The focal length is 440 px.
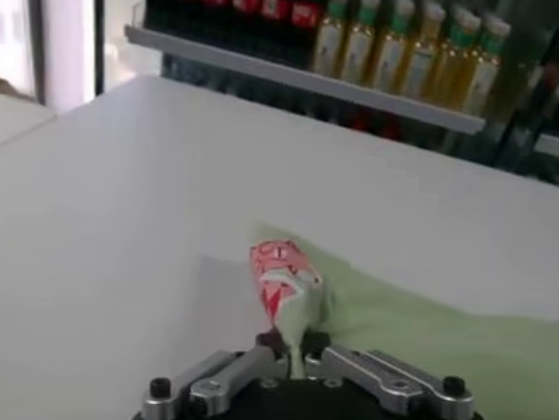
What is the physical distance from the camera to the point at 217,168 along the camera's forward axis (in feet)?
1.383

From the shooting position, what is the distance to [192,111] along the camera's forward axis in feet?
1.726

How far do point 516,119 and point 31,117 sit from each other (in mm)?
929

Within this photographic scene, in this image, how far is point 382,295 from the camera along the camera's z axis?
0.314 m

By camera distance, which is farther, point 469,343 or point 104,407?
point 469,343

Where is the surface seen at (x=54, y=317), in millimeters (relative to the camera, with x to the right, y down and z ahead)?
(-125, 59, 238)

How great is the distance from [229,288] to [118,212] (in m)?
0.110

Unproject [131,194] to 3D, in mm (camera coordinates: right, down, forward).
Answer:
(-120, -12, 356)

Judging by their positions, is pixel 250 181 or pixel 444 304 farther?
pixel 250 181

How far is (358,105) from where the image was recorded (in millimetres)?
1255

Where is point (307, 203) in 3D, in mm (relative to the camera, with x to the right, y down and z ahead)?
(25, -5, 405)

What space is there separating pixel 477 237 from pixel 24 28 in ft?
6.493

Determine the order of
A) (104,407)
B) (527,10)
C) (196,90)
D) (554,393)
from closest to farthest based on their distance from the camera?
(104,407), (554,393), (196,90), (527,10)

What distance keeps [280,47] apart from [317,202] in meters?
0.770

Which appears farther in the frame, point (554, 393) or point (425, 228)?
point (425, 228)

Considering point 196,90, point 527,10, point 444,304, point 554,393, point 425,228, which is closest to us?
point 554,393

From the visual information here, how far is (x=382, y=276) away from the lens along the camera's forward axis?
337mm

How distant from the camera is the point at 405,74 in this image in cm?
105.6

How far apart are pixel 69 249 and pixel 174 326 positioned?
3.68 inches

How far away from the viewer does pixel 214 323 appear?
0.854ft

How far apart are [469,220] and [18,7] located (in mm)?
1988

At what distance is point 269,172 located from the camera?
17.17 inches

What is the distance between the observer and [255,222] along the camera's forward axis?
0.360 m
